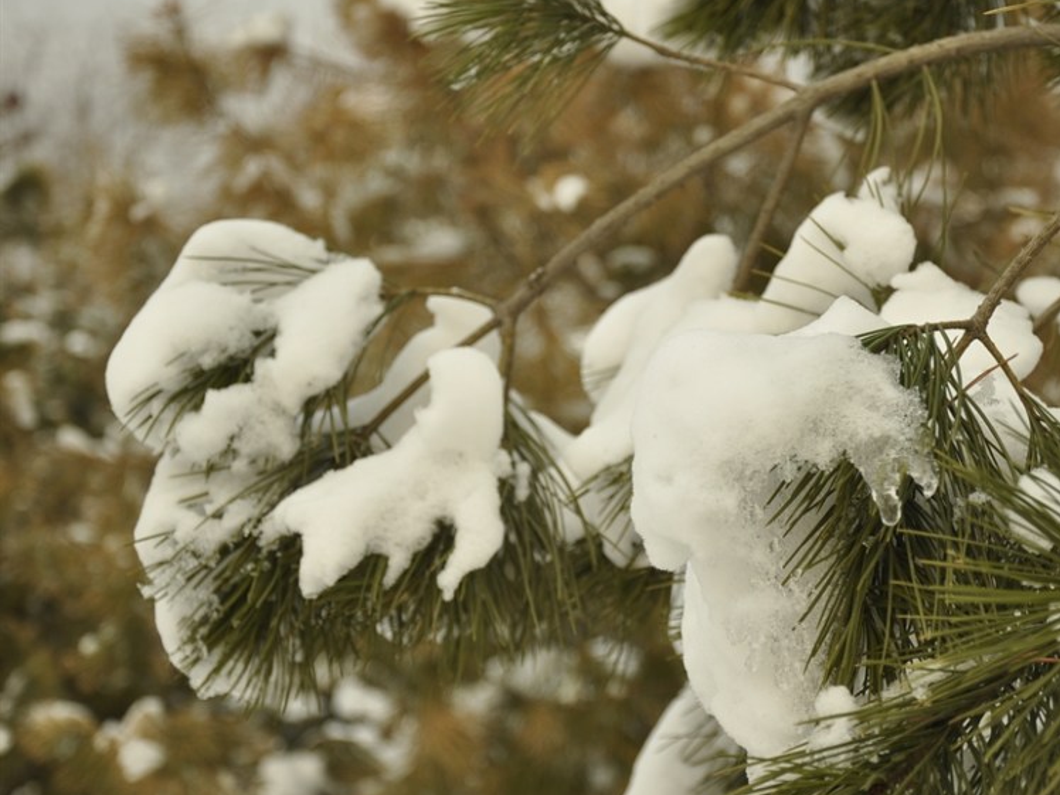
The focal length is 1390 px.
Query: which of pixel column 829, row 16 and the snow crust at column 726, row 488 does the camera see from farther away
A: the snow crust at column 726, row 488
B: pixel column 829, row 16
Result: B
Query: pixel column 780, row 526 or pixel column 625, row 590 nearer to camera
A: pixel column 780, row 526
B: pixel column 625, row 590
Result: A
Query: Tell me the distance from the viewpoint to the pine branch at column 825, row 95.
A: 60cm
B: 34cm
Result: A
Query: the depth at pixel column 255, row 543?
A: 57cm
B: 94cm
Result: A
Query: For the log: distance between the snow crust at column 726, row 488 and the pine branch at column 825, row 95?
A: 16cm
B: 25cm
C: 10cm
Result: B
